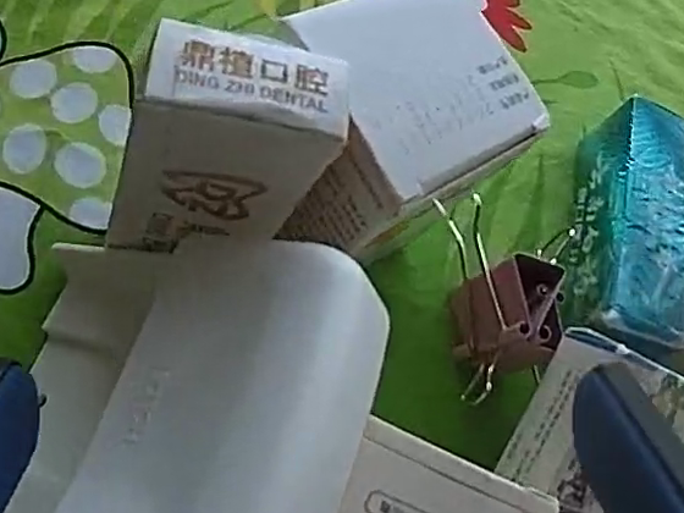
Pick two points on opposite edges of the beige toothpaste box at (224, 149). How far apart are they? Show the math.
Physical size ≈ 3.0 cm
Edge pixels: (132, 129), (322, 171)
Size in the image = √((322 − 132)² + (171 − 129)²) = 195 px
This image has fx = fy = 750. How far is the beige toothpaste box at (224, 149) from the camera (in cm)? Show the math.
Depth = focal length × physical size ÷ size in the image = 750 × 3.0 ÷ 195 = 11.5 cm
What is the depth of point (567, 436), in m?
0.139
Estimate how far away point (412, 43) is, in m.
0.133
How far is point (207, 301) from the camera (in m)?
0.116
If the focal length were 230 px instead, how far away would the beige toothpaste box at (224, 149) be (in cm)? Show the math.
Depth = focal length × physical size ÷ size in the image = 230 × 3.0 ÷ 195 = 3.5 cm
